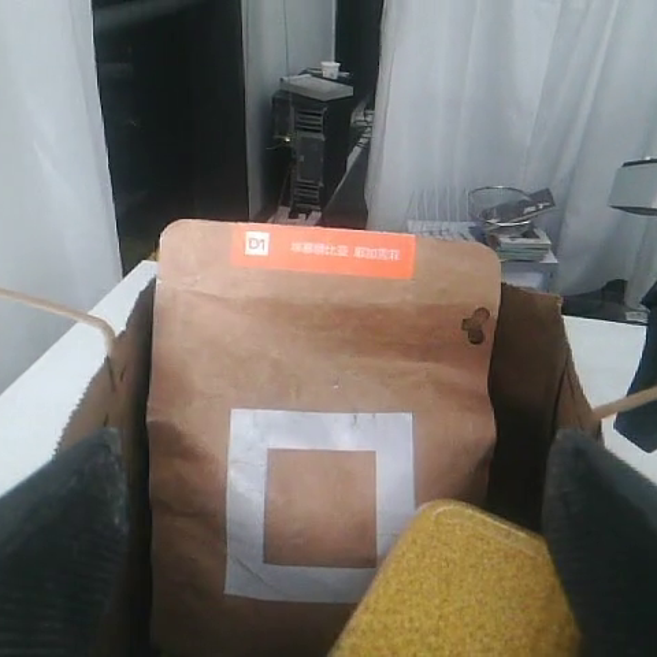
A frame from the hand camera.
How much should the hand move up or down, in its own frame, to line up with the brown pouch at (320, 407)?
Go 4.2 centimetres down.
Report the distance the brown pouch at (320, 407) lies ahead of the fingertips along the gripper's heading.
Close to 9.8 centimetres.
